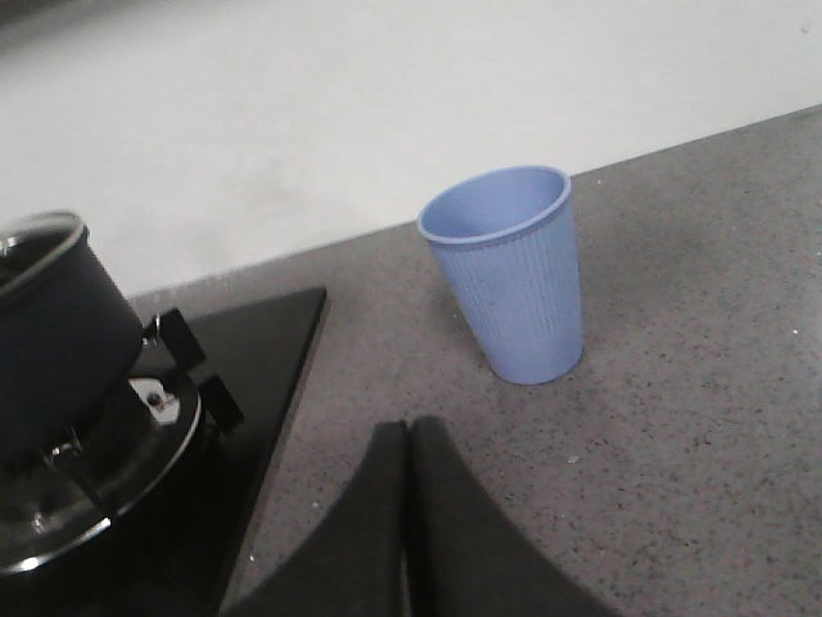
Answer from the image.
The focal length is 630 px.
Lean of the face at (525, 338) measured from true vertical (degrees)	8
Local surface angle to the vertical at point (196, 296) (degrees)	90
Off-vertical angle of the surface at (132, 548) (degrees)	87
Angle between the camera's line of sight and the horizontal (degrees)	31
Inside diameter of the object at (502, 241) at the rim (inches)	3.0
